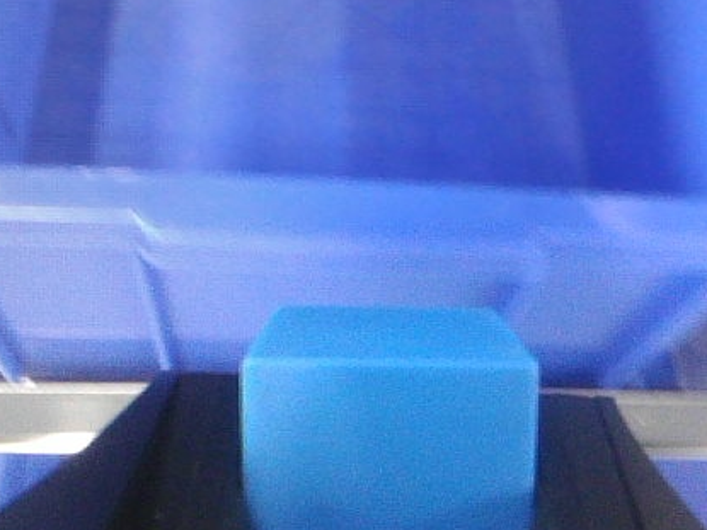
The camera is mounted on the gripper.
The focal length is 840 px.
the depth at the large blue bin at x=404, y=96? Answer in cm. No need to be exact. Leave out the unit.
49
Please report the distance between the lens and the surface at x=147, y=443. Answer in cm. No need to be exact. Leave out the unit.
10
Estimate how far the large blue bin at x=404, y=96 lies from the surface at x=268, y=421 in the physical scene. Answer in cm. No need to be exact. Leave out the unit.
41
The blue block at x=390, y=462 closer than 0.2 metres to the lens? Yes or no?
Yes
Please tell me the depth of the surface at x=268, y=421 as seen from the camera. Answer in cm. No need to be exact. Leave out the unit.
10
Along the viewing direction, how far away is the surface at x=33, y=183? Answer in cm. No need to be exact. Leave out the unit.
24
